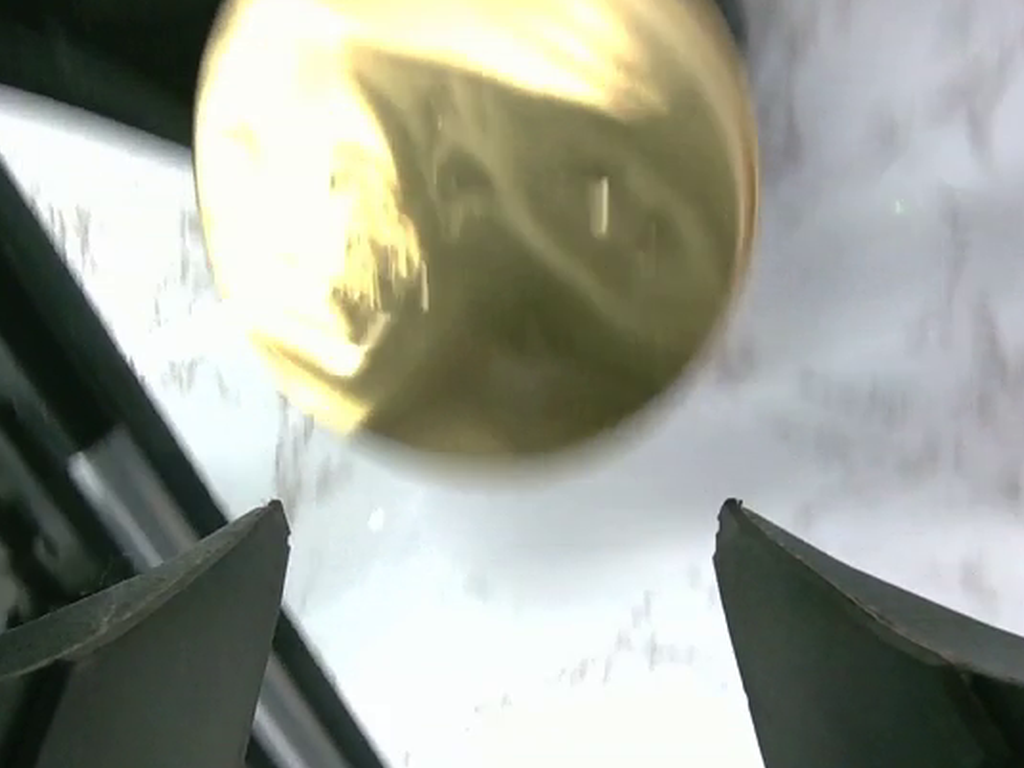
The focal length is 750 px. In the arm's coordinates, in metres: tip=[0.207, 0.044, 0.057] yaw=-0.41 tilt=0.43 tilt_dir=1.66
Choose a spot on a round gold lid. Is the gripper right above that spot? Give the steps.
Round gold lid: at (477, 171)
Where the gripper would land: (544, 411)
Offset right in the image ≈ 0.001 m
Offset up in the image ≈ 0.071 m
Image right, in the arm's axes = (cos(yaw), sin(yaw)) = (cos(-0.41), sin(-0.41)) = (0.917, -0.399)
Image up, in the arm's axes = (-sin(yaw), cos(yaw)) = (0.399, 0.917)
Move = offset right · image right + offset up · image up = 0.001 · (0.917, -0.399) + 0.071 · (0.399, 0.917) = (0.029, 0.065) m
Target = tip + move = (0.207, 0.044) + (0.029, 0.065) = (0.236, 0.109) m
Distance to move = √(0.029² + 0.065²) = 0.071 m
Lined up (within 0.02 m)? 0.071 ≥ 0.02, so no
